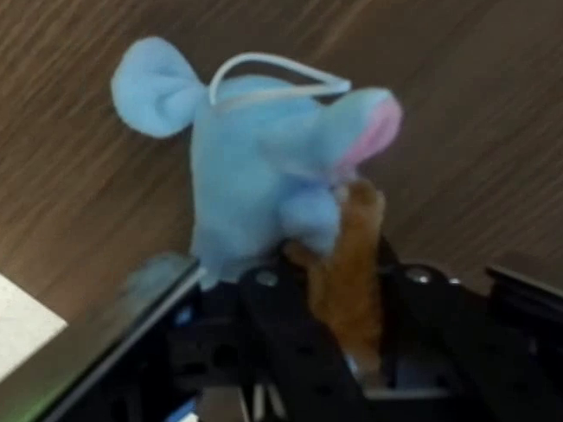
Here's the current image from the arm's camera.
**Question:** What is the distance between the table at pixel (535, 42) and the point at (357, 50), measured point to point?
**Answer:** around 5.1 cm

**Question:** depth from camera for the point at (1, 111)
**Answer:** around 16.8 cm

**Question:** How much more distant from the viewpoint is the table at pixel (535, 42) than the doll at pixel (242, 172)?
**Answer:** around 3.8 cm

**Question:** From the doll at pixel (242, 172), how far is the point at (28, 137)?
**Answer:** around 6.7 cm

**Question:** Camera distance of the point at (487, 155)?
**Answer:** around 19.7 cm

**Question:** What is the depth separation between the point at (197, 84) and the point at (539, 236), the farther of the two?
**Answer:** around 5.1 cm

**Question:** What's the length of the vector from the point at (490, 234) to the point at (487, 155)?
**Answer:** around 2.7 cm

